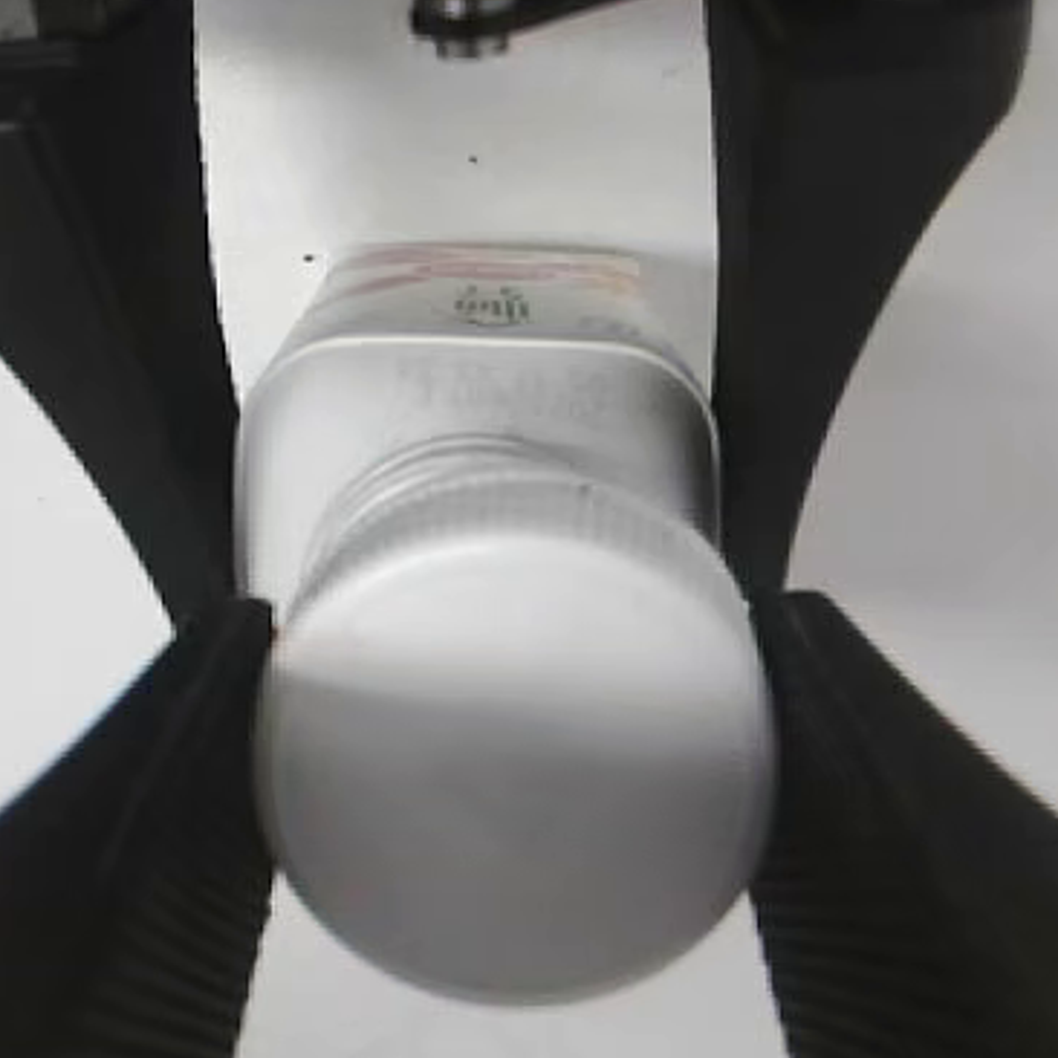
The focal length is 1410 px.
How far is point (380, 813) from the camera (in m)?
0.103
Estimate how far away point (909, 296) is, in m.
0.256
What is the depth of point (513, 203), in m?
0.251
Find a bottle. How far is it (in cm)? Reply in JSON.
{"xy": [466, 377], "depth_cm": 16.0}
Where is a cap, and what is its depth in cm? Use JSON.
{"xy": [510, 750], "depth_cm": 10.1}
